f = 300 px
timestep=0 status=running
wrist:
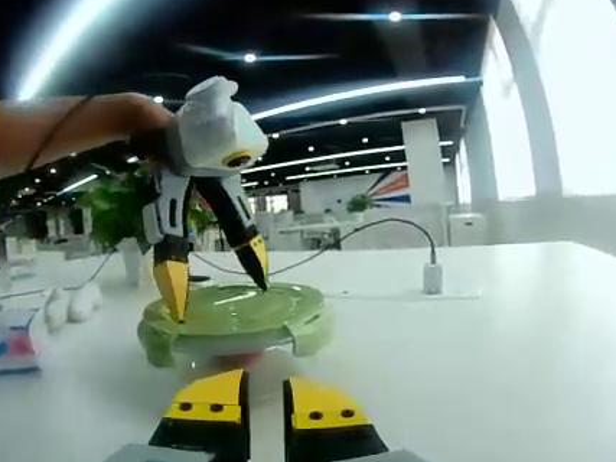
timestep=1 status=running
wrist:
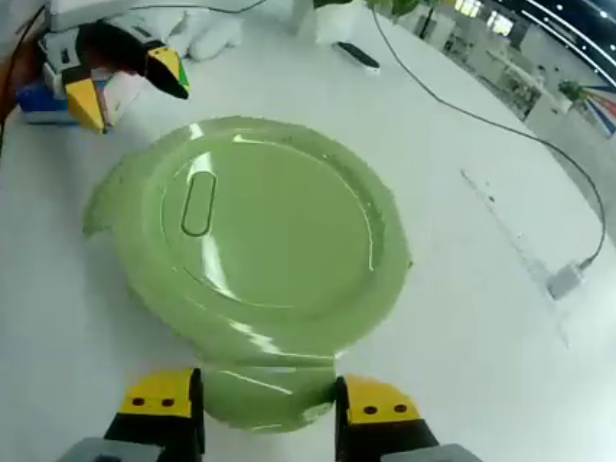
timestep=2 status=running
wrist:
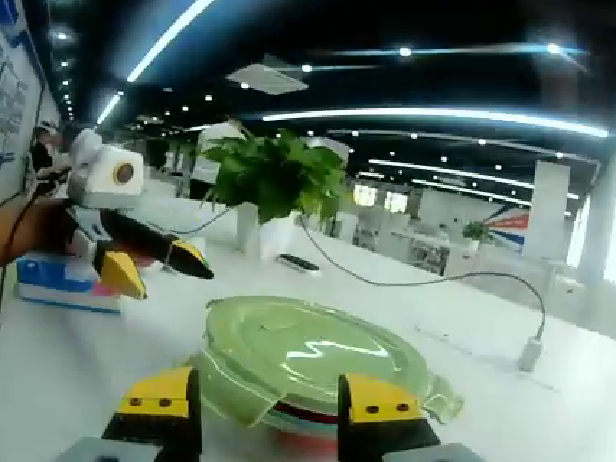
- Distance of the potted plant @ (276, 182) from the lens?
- The potted plant @ (276, 182) sits about 65.5 cm away.
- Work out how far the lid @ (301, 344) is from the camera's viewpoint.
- 20.9 cm from the camera.
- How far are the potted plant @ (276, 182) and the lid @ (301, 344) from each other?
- Around 48.8 cm.
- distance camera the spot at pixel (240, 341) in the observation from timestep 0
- The spot at pixel (240, 341) in the observation from timestep 0 sits about 19.1 cm away.
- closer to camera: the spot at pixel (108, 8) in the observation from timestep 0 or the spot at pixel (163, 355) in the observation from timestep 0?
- the spot at pixel (163, 355) in the observation from timestep 0
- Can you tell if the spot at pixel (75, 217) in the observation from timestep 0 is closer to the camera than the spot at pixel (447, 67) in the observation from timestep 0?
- No.
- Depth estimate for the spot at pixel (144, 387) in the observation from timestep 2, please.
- About 7.6 cm from the camera.
